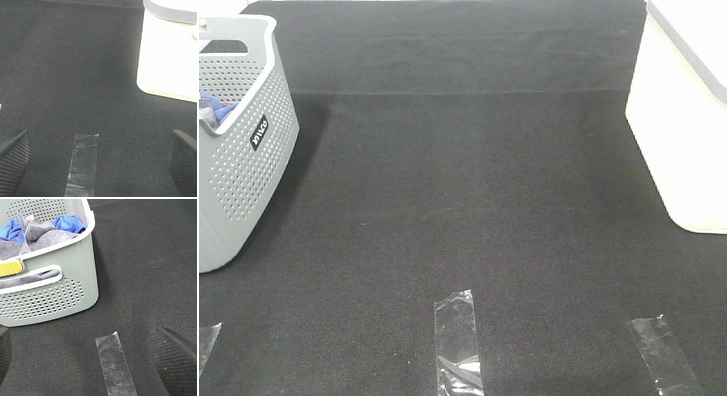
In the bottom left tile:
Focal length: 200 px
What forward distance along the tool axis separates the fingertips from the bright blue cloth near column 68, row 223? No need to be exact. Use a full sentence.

The gripper's remaining advance to be level with the bright blue cloth near column 68, row 223 is 17 inches.

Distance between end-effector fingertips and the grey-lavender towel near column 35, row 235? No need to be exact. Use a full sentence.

The gap from the gripper tips to the grey-lavender towel near column 35, row 235 is around 15 inches.

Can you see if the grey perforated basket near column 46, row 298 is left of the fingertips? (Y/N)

Y

